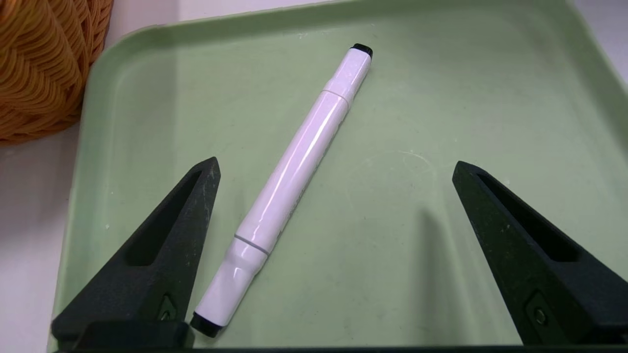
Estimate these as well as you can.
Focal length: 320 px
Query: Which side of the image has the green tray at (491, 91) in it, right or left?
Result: right
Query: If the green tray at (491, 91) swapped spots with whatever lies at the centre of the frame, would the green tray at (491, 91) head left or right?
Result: left
